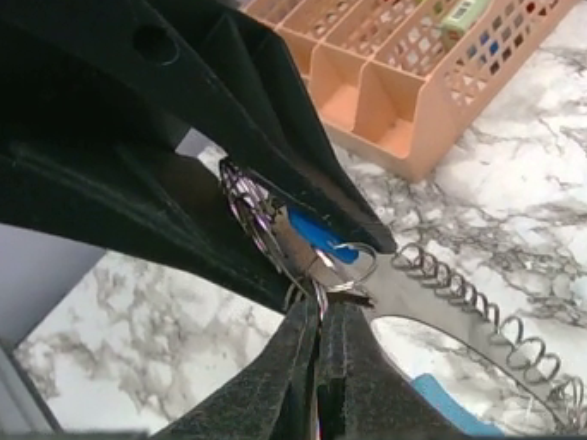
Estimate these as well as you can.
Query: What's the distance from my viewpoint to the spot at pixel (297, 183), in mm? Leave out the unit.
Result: 167
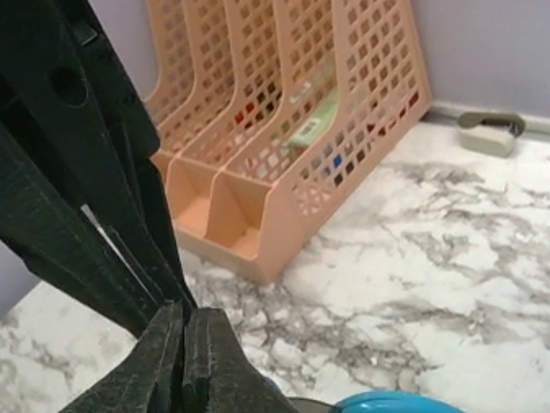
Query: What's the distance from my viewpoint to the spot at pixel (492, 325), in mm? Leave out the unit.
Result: 548
